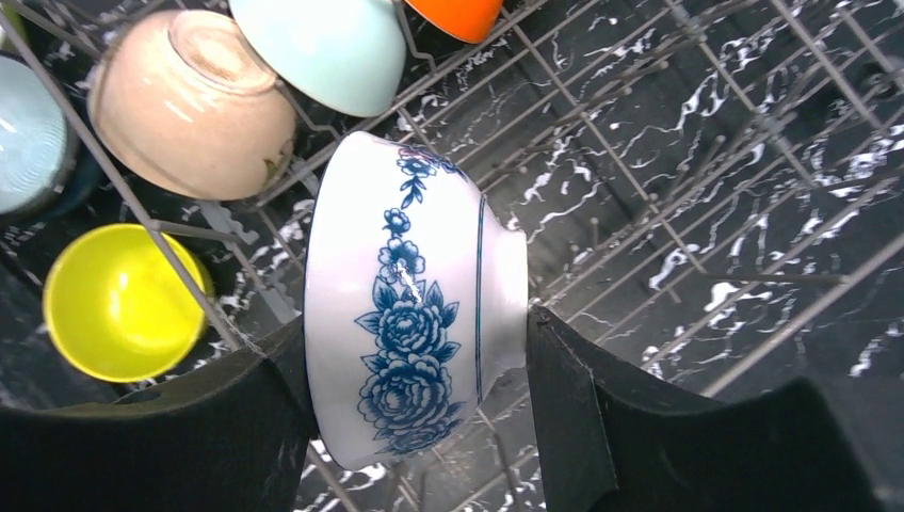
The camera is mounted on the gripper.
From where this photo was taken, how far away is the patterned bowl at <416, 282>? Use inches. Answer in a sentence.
From where the picture was taken, the patterned bowl at <416, 282> is about 4.7 inches away.

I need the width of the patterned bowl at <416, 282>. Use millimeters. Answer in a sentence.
From the image, the width of the patterned bowl at <416, 282> is estimated at 64 millimeters.

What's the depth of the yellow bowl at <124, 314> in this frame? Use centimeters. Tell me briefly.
The yellow bowl at <124, 314> sits 36.7 centimeters from the camera.

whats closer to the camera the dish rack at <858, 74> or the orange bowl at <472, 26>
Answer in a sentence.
In this photo, of the dish rack at <858, 74> and the orange bowl at <472, 26>, the one closer to the camera is the orange bowl.

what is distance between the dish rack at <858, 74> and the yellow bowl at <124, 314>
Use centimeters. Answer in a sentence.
As the crow flies, the dish rack at <858, 74> to the yellow bowl at <124, 314> is 64.5 centimeters.

